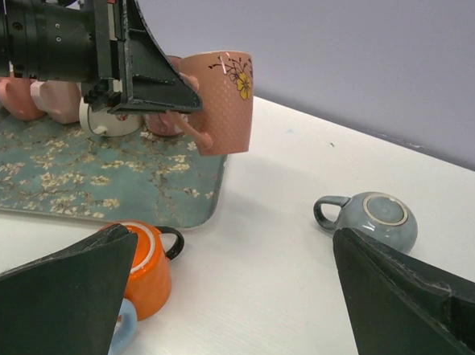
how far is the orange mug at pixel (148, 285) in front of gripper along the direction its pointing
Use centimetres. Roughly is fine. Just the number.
7
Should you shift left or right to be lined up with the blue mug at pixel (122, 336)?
left
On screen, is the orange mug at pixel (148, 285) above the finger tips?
no
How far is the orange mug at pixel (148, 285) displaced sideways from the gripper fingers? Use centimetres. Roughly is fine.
9 to the left
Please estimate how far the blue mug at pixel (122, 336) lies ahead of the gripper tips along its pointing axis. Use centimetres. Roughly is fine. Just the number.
3
